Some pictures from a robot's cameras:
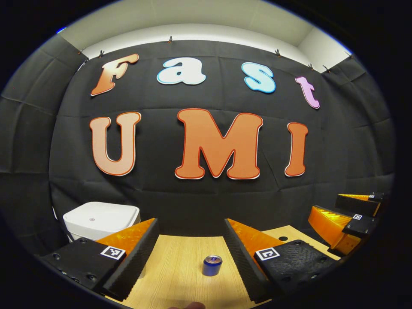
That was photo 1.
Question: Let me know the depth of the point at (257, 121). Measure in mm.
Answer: 612

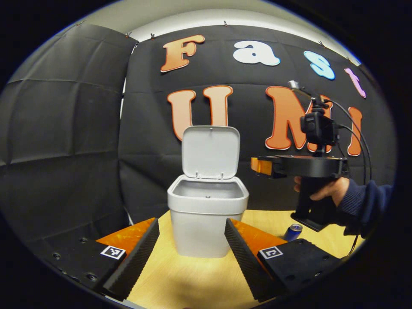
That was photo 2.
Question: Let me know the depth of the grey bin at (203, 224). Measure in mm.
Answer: 360

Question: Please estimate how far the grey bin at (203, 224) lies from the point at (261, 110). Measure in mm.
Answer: 607

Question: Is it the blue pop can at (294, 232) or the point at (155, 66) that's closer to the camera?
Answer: blue pop can at (294, 232)

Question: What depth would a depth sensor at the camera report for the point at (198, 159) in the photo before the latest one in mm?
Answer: 608

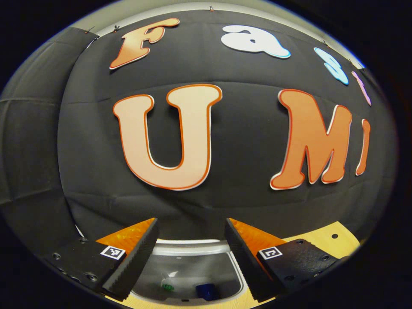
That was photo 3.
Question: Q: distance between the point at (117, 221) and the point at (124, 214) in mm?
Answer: 71

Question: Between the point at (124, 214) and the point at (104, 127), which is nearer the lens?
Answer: point at (104, 127)

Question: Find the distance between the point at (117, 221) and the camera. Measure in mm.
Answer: 406

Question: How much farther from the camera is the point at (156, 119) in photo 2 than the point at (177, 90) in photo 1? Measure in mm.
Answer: 134

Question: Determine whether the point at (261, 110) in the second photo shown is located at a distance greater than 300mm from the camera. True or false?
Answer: True

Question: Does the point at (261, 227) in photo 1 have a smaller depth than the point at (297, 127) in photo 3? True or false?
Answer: False

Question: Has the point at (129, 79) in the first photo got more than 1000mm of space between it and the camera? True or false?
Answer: False

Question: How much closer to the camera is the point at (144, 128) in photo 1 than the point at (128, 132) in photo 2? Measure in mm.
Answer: 139

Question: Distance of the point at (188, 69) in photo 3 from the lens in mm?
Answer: 293

